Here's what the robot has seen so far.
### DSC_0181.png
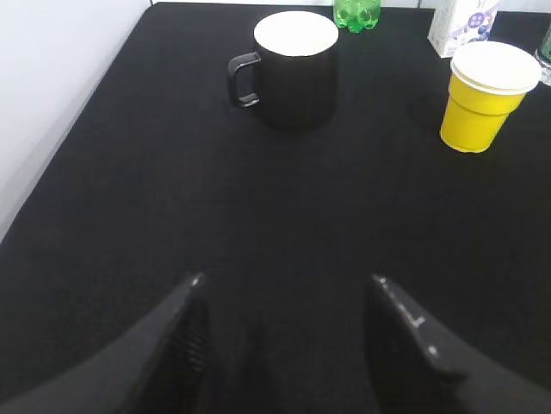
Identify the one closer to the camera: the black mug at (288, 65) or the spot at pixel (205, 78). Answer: black mug at (288, 65)
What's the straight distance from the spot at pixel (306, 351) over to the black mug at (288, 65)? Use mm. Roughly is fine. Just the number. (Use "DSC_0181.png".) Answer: 244
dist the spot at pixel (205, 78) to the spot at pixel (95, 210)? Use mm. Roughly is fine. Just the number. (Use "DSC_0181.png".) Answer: 211
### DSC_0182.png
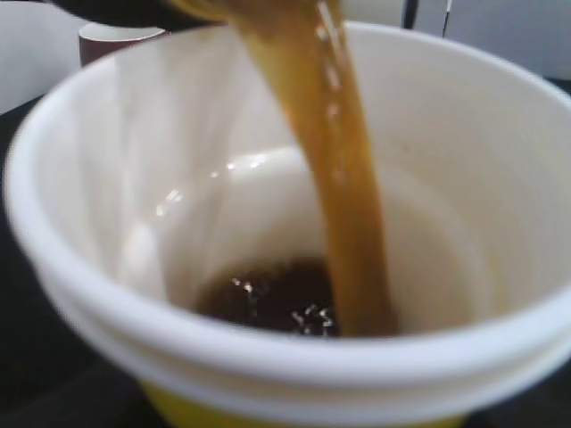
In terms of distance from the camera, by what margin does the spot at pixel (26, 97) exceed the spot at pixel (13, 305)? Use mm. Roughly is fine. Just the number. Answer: 212
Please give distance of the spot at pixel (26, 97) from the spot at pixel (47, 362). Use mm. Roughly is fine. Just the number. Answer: 339
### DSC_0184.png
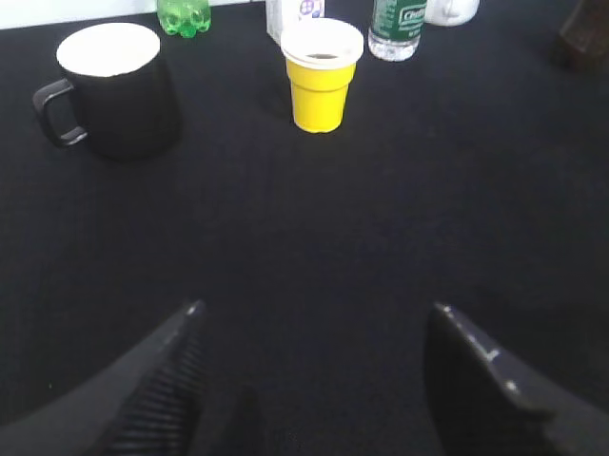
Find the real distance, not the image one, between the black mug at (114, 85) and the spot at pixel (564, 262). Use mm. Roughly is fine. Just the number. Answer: 369
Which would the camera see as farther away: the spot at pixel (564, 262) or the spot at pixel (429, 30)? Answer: spot at pixel (429, 30)
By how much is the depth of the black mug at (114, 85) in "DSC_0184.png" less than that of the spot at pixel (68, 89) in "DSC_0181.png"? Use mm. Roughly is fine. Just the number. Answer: 123
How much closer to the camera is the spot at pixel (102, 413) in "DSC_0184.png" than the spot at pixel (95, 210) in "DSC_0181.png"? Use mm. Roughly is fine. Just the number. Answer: 303
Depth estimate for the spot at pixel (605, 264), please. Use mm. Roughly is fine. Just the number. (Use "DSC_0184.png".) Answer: 354
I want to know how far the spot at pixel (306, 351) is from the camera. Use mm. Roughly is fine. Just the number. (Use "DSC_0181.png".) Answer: 287
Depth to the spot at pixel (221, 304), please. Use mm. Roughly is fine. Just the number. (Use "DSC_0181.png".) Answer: 311
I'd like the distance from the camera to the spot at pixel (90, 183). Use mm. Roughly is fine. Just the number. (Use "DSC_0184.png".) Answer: 398
